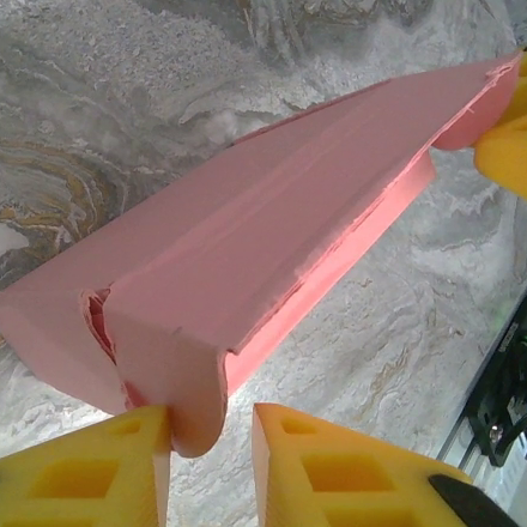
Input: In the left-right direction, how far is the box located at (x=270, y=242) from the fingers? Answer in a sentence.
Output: Measured sideways from the fingers, the position of the box located at (x=270, y=242) is 0.012 m to the right.
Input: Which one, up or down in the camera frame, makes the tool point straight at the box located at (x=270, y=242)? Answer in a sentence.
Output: The gripper, to aim squarely at the box located at (x=270, y=242), must move in the image up.
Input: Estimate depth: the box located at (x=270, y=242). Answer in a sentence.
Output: The box located at (x=270, y=242) appears at a camera distance of 0.098 m.
